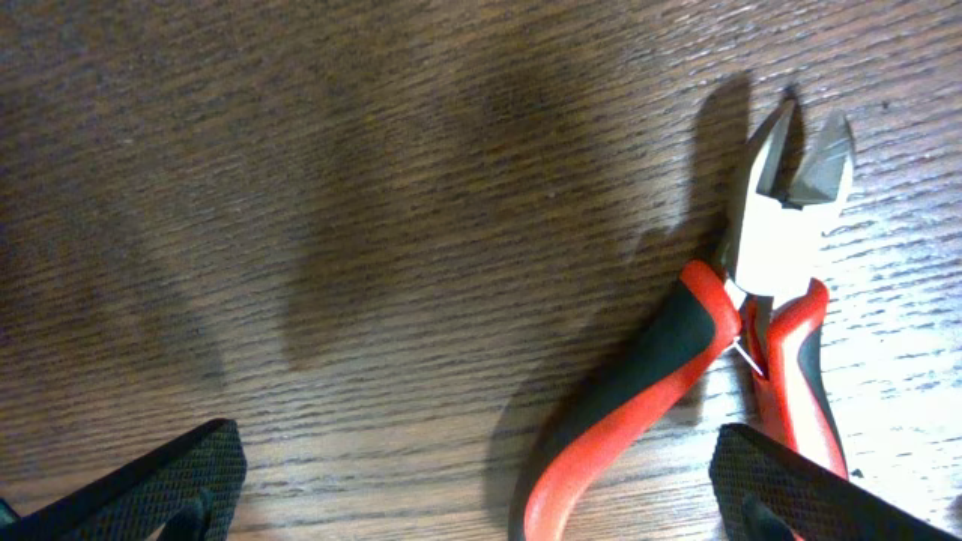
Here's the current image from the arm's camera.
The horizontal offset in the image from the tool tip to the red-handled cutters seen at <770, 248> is 4.8 centimetres to the right.
